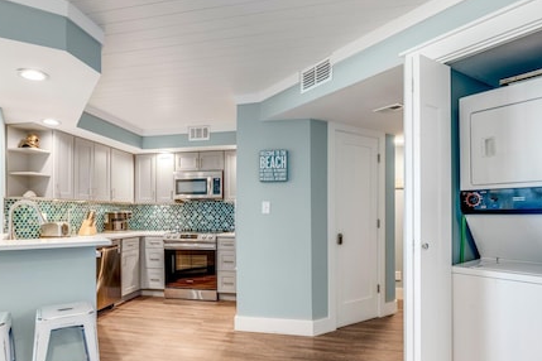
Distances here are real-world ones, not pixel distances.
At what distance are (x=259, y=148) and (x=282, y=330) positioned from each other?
183 cm

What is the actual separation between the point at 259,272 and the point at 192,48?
211 centimetres

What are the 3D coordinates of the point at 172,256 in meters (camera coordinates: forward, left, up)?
(4.74, 1.40, -1.09)

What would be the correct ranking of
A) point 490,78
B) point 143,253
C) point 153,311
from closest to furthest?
point 490,78
point 153,311
point 143,253

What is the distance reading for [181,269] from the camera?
4.74 meters

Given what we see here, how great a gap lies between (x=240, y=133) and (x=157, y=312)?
2.33 meters

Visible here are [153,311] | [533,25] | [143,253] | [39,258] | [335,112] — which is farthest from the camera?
[143,253]

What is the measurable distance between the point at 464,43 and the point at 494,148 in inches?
22.6

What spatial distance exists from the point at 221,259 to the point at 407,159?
3214 millimetres

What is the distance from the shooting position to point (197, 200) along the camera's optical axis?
5103 mm

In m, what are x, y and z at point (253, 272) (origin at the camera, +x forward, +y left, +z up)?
(3.45, 0.19, -0.94)

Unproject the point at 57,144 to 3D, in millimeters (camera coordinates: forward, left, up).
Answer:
(3798, 2411, 397)

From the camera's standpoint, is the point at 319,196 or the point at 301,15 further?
the point at 319,196

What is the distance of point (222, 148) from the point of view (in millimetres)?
4961

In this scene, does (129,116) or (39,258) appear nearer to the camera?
(39,258)

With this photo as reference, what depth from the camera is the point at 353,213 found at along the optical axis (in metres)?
3.76

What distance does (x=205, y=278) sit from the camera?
15.5ft

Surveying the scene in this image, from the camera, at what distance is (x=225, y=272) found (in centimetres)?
454

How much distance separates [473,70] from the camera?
2.32 m

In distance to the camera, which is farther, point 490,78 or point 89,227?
point 89,227

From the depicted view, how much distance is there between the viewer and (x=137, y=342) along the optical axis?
9.70ft

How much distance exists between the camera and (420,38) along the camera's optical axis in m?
2.16

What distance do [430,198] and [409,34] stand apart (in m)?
1.01
